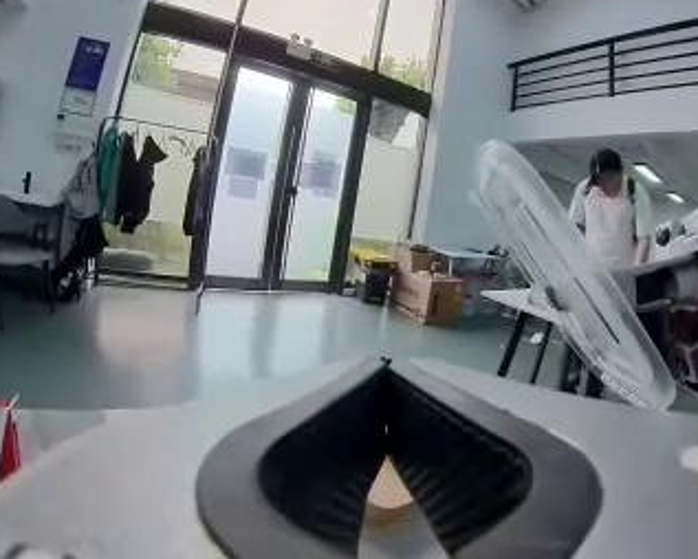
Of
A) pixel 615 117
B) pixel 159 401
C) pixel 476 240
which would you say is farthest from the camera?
pixel 476 240

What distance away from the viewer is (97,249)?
8.135 ft

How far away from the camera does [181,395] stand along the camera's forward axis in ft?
5.803

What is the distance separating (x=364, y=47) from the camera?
3.329 m

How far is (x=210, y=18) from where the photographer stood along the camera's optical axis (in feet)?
8.333

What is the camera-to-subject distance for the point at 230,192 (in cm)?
324.5

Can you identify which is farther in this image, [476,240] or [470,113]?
[476,240]

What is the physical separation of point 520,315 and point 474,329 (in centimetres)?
185.7

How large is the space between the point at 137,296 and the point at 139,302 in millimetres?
148

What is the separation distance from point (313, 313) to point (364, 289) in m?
0.788

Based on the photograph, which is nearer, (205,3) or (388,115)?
(205,3)

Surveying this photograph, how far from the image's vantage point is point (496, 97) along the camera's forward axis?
4.053 metres

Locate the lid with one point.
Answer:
(573, 273)

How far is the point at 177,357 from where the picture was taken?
2102mm

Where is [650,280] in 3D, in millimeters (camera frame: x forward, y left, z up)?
(180, -204, -12)

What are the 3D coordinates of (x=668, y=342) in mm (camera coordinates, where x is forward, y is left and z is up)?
(195, -237, -62)

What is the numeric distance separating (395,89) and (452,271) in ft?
7.757

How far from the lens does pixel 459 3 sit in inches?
133.08
